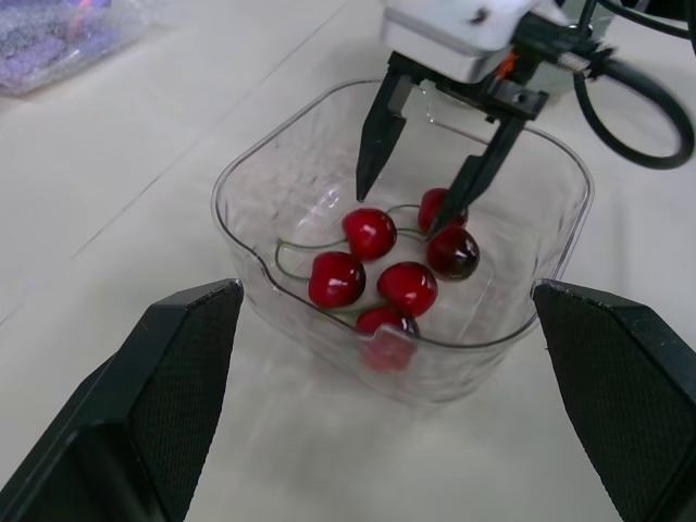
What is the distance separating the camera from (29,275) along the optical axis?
24.2 cm

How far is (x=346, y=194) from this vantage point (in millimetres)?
293

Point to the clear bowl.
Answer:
(251,218)

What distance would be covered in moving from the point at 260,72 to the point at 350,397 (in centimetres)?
32.1

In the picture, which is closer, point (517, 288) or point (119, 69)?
point (517, 288)

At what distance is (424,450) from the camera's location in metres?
0.190

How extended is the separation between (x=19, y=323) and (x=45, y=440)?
0.700 feet

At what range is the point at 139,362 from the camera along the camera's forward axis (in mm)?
62

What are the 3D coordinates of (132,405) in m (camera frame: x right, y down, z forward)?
(-0.029, 0.019, 0.056)

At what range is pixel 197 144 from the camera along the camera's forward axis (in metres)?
0.326

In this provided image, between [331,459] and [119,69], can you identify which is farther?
[119,69]

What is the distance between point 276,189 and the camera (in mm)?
284

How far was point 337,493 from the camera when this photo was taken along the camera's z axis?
0.583ft

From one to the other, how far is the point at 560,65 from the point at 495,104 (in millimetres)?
44

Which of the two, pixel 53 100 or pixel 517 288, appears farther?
pixel 53 100

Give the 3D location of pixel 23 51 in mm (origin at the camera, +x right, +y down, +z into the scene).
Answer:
(-264, -171, 345)

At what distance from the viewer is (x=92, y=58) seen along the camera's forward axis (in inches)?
15.46

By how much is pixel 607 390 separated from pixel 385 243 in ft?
0.617
